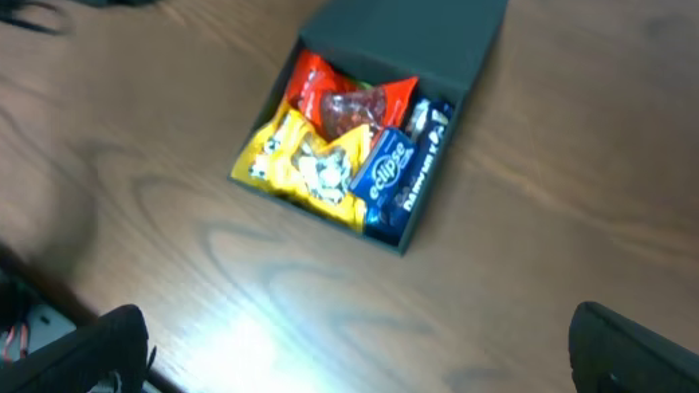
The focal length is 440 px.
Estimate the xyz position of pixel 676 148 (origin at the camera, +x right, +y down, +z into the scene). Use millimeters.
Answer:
(366, -54, 478)

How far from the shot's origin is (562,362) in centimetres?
45.2

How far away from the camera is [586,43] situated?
516mm

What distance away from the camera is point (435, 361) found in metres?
0.469

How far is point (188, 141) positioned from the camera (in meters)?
0.560

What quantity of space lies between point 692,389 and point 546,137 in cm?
48.4

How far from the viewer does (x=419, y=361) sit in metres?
0.472

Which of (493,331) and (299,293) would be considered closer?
(493,331)

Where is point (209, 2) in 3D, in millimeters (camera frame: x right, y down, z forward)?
(-196, -274, 600)

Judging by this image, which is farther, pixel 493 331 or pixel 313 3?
pixel 313 3

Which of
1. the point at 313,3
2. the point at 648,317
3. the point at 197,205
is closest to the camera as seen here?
the point at 648,317

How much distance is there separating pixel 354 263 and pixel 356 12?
0.291 m

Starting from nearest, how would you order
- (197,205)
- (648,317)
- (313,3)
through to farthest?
(648,317), (197,205), (313,3)

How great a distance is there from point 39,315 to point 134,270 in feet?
0.372

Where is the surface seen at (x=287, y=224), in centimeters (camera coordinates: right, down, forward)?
(-7.3, 3.3, 52.1)

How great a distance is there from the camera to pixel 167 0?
0.611m

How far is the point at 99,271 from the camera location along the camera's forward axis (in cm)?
54.1

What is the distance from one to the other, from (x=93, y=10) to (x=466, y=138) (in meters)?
0.566

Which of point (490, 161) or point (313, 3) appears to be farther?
point (313, 3)

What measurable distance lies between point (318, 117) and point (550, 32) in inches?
12.13

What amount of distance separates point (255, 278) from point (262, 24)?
33.6cm

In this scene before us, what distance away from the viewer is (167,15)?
0.605 m

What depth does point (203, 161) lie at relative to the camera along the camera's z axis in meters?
0.552
